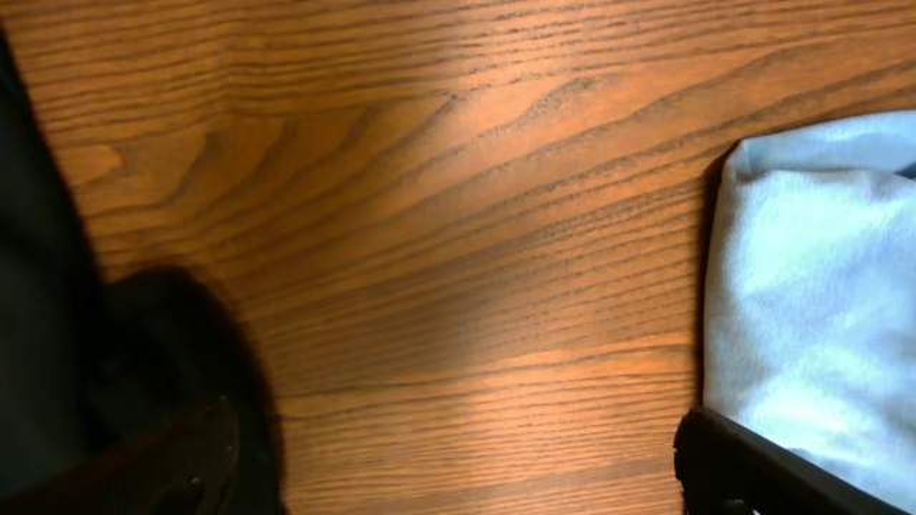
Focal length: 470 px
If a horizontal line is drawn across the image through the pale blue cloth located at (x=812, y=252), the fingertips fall below it.
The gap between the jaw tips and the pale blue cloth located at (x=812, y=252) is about 16.8 centimeters.
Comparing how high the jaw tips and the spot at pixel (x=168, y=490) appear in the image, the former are higher.
